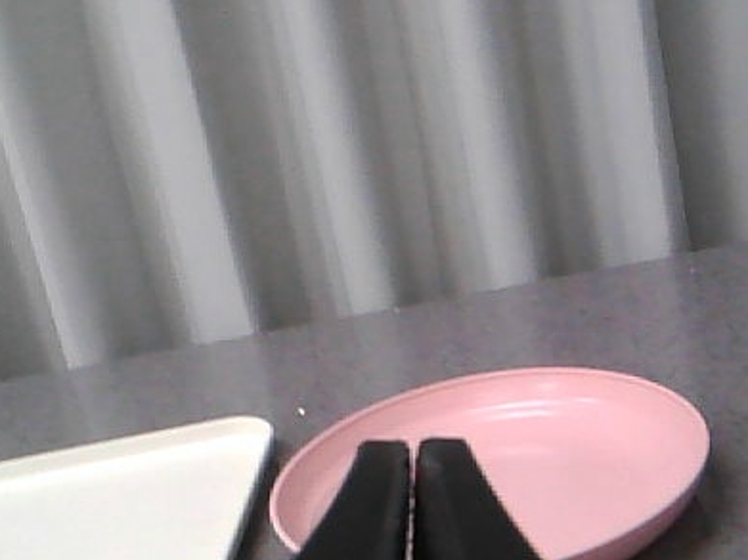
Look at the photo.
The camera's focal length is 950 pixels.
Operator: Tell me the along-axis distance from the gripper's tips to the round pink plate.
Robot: approx. 28cm
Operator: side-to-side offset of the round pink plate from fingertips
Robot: right: 9cm
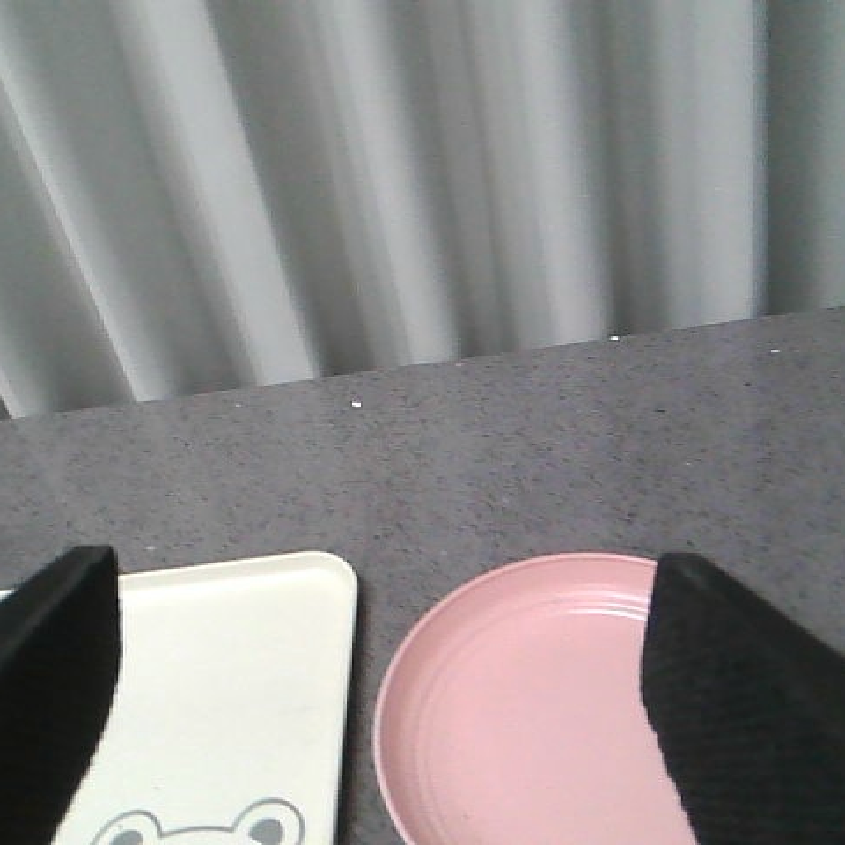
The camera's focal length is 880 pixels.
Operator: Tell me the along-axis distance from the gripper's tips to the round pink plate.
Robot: approx. 23cm
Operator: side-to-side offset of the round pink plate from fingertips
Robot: right: 6cm
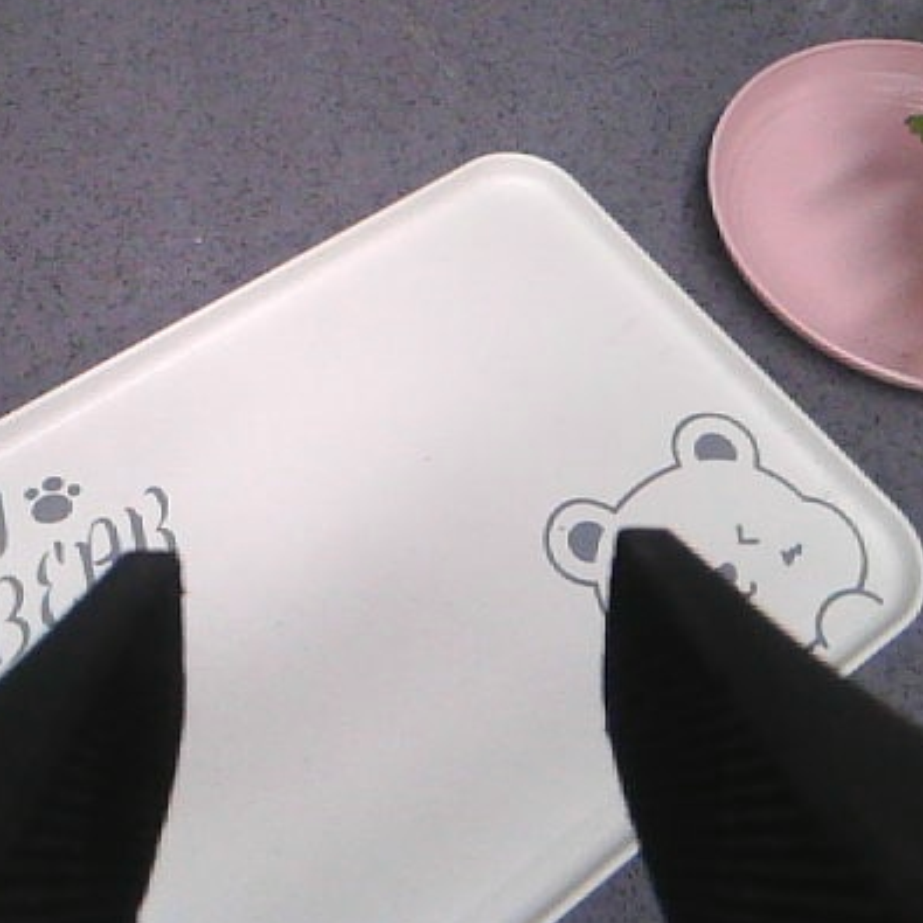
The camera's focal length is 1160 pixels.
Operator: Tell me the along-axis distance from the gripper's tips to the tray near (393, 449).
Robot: approx. 31cm
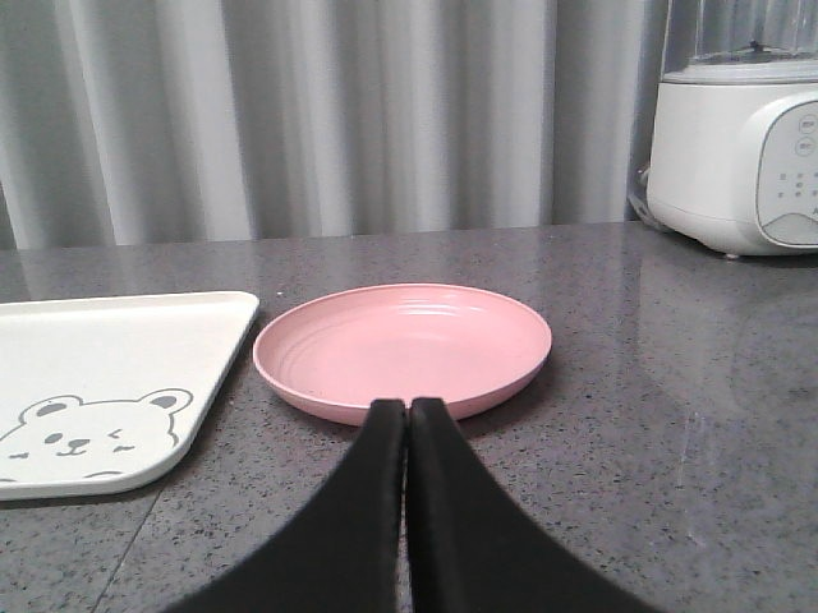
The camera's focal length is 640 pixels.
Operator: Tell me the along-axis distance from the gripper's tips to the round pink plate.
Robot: approx. 30cm
